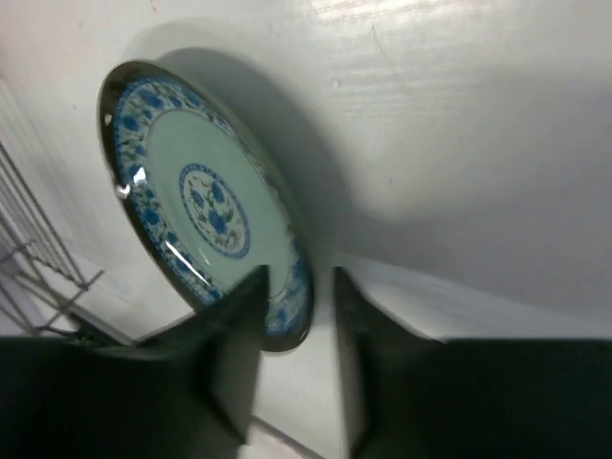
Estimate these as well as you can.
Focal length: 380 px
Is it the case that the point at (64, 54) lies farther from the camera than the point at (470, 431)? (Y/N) Y
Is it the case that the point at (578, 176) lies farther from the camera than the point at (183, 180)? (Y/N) N
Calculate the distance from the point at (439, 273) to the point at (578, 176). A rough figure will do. 5 cm
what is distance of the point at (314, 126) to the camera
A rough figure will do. 13 cm
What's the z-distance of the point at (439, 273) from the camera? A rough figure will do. 13 cm
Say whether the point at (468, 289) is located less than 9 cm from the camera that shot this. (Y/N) N
